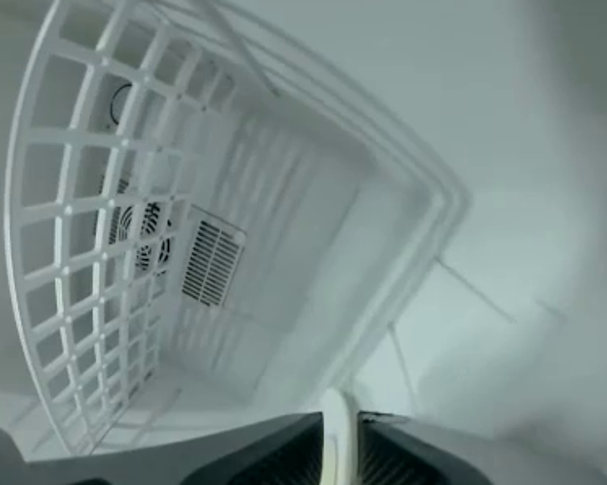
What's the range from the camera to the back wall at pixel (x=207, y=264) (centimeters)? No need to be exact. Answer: Approximately 25 centimeters.
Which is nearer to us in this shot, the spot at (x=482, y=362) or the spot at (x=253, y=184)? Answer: I'd say the spot at (x=482, y=362).
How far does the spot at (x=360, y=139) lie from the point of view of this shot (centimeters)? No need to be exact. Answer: About 19 centimeters.
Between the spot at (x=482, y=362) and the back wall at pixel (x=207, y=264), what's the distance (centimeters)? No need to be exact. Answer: Straight line: 25 centimeters.
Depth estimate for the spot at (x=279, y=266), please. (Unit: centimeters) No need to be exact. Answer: Looks like 24 centimeters.
